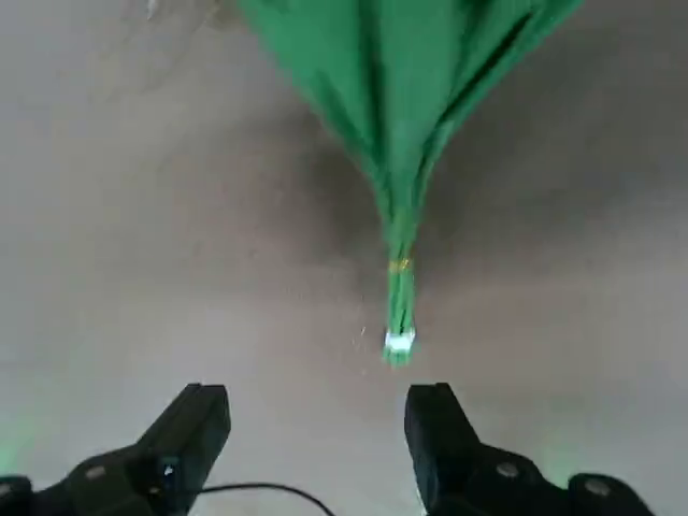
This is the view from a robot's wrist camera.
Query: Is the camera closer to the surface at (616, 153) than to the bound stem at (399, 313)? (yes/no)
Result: yes
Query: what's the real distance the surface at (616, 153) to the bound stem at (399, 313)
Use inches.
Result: 5.4 inches
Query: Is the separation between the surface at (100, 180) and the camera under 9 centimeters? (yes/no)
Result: no
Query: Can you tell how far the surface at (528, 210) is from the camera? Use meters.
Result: 0.211 meters
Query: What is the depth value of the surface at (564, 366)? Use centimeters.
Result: 29.5 centimeters
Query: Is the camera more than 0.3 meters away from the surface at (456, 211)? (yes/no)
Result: no
